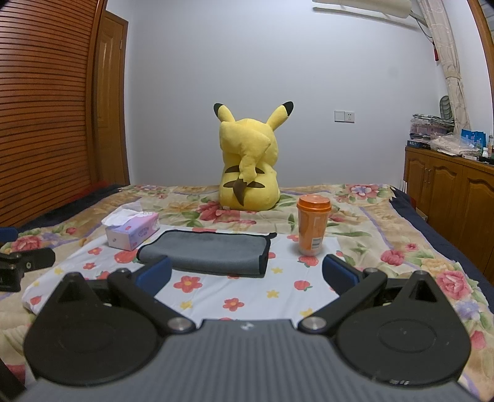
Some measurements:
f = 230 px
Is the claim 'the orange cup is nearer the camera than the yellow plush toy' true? yes
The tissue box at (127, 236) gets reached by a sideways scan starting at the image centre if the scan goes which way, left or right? left
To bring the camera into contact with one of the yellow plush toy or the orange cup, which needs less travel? the orange cup
